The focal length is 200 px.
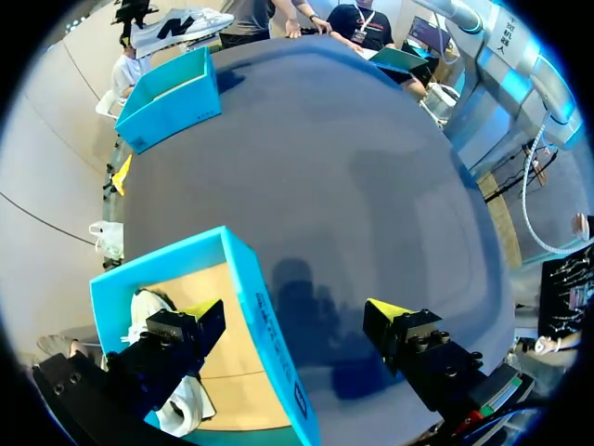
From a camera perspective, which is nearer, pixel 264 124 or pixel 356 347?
pixel 356 347

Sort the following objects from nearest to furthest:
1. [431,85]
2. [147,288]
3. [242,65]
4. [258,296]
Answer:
[258,296] < [147,288] < [242,65] < [431,85]

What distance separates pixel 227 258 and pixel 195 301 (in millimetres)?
189

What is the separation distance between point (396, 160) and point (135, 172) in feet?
2.35

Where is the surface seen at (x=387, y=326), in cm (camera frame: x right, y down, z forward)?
(4.4, 4.7, 7.8)

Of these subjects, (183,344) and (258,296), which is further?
(258,296)

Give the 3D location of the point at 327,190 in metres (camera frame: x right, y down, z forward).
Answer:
(0.063, -0.074, 0.381)

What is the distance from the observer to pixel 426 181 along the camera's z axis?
1.277 feet

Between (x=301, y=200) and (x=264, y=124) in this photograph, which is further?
(x=264, y=124)

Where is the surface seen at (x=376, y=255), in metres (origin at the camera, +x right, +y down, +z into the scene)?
(0.150, 0.053, 0.339)

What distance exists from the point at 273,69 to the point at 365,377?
927 mm

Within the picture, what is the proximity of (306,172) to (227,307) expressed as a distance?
302 mm

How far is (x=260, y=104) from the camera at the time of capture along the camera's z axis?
0.47m

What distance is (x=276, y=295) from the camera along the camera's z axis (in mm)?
321

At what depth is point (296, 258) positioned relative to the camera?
1.118ft

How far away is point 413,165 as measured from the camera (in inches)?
15.84

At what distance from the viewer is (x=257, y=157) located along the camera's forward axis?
41.0 centimetres

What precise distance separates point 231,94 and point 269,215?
0.45m

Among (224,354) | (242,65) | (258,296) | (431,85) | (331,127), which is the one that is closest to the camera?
(258,296)

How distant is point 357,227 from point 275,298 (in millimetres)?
198

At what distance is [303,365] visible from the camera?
280mm

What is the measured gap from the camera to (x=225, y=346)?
0.29 metres

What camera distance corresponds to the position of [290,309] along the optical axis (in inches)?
12.32
